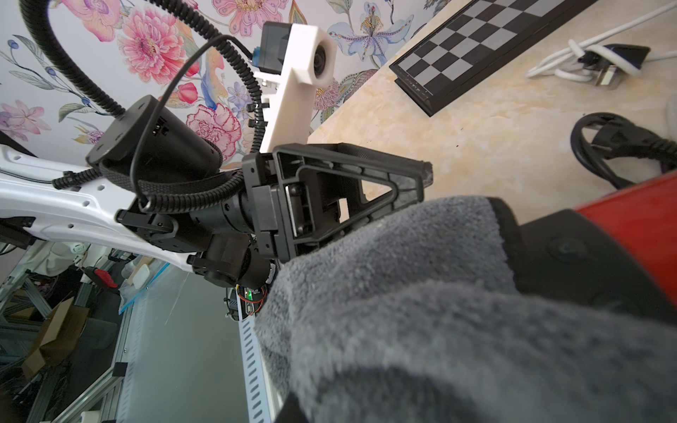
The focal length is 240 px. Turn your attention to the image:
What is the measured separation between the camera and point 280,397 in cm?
6.8

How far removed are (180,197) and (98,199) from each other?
144 millimetres

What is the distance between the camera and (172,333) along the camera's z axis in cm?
55.9

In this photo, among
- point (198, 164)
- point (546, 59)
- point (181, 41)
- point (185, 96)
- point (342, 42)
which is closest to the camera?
point (198, 164)

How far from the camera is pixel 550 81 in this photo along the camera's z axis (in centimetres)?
34.2

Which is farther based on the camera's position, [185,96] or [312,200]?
[185,96]

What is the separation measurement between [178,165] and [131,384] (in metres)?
0.68

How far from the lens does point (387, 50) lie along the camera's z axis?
0.65 meters

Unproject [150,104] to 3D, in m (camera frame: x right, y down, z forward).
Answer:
(-0.121, -0.062, 0.159)

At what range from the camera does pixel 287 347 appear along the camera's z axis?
0.07m

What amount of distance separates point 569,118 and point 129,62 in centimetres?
73.6

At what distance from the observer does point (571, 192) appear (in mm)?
269

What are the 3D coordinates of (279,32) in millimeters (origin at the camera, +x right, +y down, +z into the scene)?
(-34, -105, 157)

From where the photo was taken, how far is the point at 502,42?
37.7cm

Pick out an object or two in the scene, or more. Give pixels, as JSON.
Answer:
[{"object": "cloth", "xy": [439, 329]}]

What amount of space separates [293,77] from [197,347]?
0.55 m

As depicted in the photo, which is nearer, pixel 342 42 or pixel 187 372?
pixel 187 372

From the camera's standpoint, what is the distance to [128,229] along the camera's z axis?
0.701 ft
